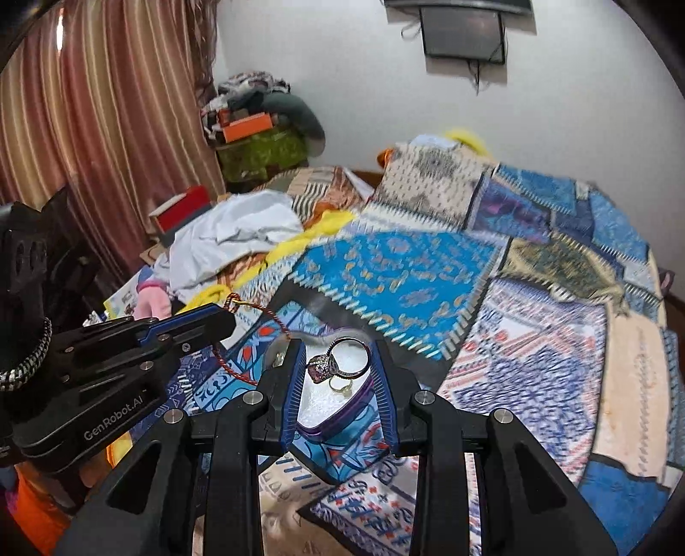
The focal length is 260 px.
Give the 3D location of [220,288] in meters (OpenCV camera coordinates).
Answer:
(-0.270, 0.012, 0.593)

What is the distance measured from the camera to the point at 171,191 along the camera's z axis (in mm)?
1428

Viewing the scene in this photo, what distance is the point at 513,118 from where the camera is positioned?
0.881 meters

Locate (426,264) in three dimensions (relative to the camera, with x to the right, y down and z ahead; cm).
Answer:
(11.9, -2.3, 32.7)

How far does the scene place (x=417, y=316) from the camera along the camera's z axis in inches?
10.70

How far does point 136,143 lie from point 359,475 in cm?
187.2

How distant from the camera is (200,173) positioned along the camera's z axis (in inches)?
58.37

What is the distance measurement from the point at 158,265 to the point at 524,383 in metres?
0.916

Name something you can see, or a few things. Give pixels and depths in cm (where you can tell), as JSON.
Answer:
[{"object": "silver ring", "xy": [339, 362]}, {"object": "white-lined jewelry box", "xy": [318, 404], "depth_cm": 19.1}, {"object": "patchwork bedspread", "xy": [535, 342], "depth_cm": 20.3}]

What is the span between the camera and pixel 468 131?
3.521 feet

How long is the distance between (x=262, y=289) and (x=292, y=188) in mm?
800

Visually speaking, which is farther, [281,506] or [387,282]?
[387,282]

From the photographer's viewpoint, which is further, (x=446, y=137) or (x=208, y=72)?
(x=208, y=72)

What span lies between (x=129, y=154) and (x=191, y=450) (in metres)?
1.802

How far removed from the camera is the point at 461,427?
0.064 metres

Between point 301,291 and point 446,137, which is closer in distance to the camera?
point 301,291

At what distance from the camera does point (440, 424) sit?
6.3 centimetres

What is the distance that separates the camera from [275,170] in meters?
1.159
